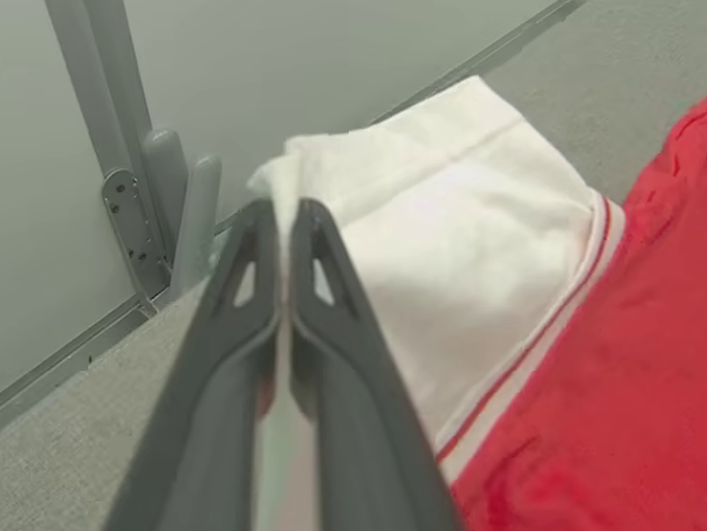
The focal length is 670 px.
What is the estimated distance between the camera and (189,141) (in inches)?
24.38

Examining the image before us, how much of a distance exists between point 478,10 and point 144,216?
52.2cm

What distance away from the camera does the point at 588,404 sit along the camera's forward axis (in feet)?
0.94

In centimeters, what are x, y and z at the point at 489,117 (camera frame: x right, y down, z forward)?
(3.5, -3.8, 17.2)

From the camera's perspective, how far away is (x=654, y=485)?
264mm

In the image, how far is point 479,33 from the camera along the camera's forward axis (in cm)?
88.4

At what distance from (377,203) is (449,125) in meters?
0.03

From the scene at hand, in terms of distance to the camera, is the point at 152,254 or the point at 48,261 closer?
the point at 48,261

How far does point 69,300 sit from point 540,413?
467mm

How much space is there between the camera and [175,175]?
2.048 feet

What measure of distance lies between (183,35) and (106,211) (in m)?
0.17

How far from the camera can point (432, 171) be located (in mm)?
163

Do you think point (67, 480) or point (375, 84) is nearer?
point (67, 480)

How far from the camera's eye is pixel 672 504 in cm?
26.0

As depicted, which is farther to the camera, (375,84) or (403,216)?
(375,84)

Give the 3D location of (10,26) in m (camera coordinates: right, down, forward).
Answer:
(-0.242, -0.169, 0.426)

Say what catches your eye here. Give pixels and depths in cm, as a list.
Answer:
- white sleeve (466, 222): 16.3 cm

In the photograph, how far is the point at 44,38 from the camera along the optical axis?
1.476ft
